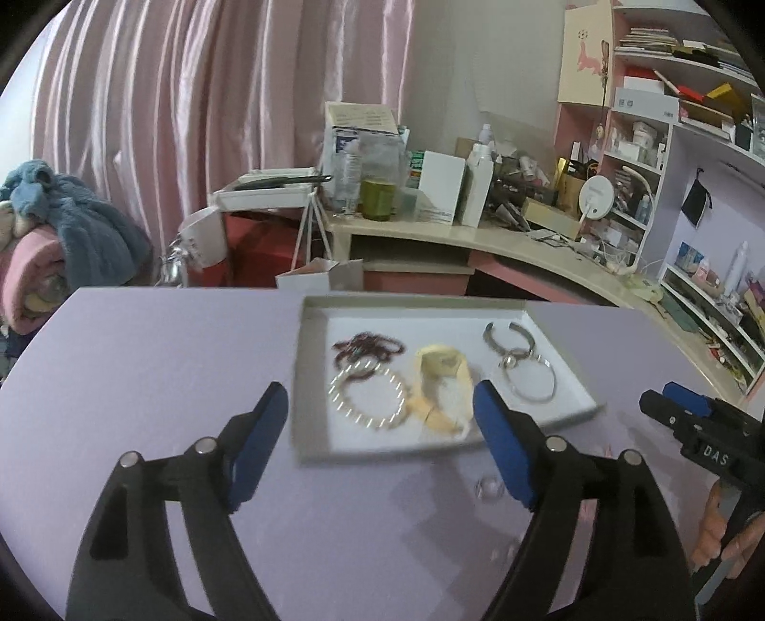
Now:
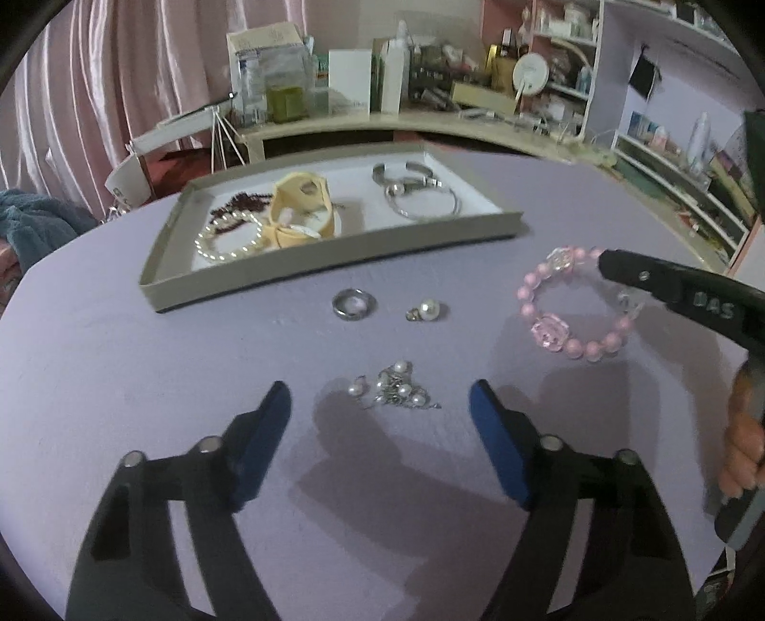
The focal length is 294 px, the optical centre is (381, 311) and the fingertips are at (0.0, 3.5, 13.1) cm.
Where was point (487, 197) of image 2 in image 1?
[580, 381]
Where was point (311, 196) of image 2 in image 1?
[448, 366]
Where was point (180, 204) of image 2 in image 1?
[301, 327]
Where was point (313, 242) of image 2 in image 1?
[460, 432]
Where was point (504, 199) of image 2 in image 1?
[593, 387]
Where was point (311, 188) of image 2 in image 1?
[451, 362]
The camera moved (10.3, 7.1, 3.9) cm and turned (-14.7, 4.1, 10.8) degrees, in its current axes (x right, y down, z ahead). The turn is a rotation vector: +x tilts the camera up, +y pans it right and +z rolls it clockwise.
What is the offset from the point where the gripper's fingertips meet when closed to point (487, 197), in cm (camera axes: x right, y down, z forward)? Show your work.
Match in image 1: (580, 381)
Lens distortion: too large to triangulate
Depth by eye ≈ 25.3 cm
Right of the camera ≈ 10.1 cm
Down from the camera ≈ -10.9 cm
From the fingertips = (right, down, depth) − fingertips = (10.1, -10.9, 25.3) − (0.0, 3.5, 13.1) = (10.1, -14.4, 12.2) cm
If I closed now, would that point be between the fingertips? no
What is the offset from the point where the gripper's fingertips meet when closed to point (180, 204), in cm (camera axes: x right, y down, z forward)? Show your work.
Match in image 1: (301, 327)
Lens distortion: too large to triangulate
Depth by eye ≈ 23.0 cm
Right of the camera ≈ -20.2 cm
Down from the camera ≈ -10.8 cm
From the fingertips = (right, down, depth) − fingertips = (-20.2, -10.8, 23.0) − (0.0, 3.5, 13.1) = (-20.2, -14.3, 9.9) cm
If I closed now, would that point be between the fingertips? no
